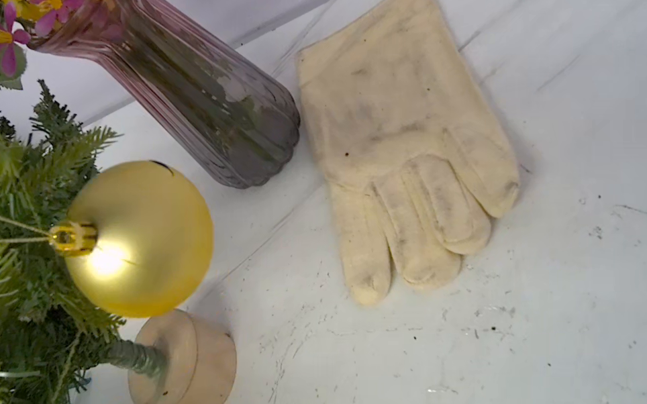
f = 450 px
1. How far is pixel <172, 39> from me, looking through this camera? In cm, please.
31.4
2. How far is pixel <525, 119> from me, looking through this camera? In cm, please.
33.0
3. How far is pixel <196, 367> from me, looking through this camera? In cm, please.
32.8
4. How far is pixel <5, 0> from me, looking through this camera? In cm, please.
24.6
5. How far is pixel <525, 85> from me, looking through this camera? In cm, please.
34.0
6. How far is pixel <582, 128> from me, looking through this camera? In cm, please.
31.1
